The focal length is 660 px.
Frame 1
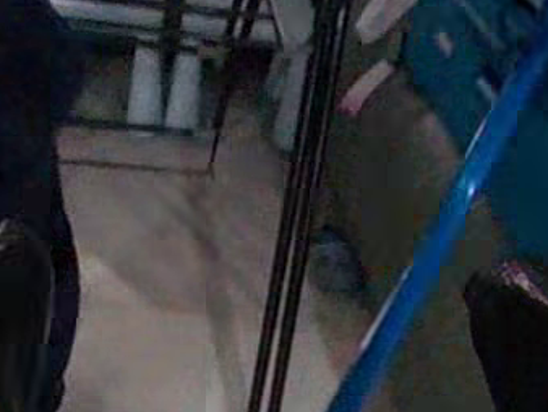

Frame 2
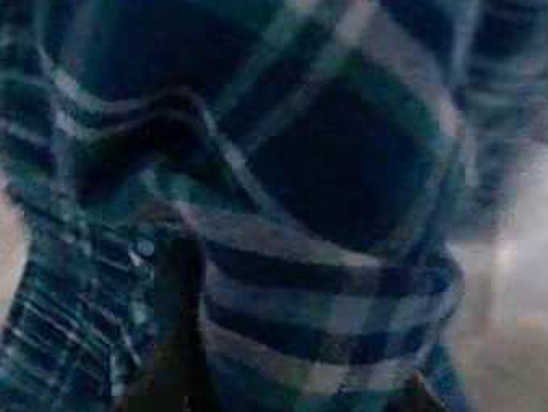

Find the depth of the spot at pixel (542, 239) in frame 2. approximately 34.3 in
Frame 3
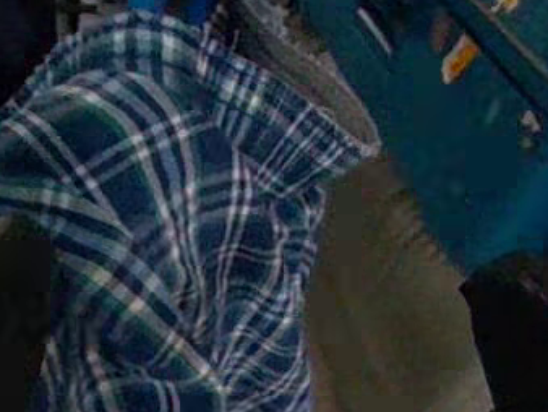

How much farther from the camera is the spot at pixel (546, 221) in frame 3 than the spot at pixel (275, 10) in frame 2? 17.9 in
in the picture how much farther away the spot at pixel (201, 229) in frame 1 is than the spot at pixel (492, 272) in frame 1 approximately 41.2 in
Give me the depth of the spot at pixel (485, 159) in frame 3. approximately 21.3 in
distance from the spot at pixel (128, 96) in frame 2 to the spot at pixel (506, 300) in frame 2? approximately 32.8 in
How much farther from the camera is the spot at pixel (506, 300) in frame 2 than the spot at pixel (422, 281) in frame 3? 8.0 in
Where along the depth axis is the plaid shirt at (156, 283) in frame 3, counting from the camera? approximately 4.4 in
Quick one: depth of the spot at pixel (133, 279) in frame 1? approximately 40.3 in
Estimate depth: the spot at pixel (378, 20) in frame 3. approximately 27.3 in
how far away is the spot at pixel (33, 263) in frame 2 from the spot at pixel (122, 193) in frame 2 approximately 3.4 in
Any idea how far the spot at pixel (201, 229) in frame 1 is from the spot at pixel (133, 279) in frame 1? approximately 6.8 in
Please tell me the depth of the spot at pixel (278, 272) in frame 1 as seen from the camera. approximately 30.9 in
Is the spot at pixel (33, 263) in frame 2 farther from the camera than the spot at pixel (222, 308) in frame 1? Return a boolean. false
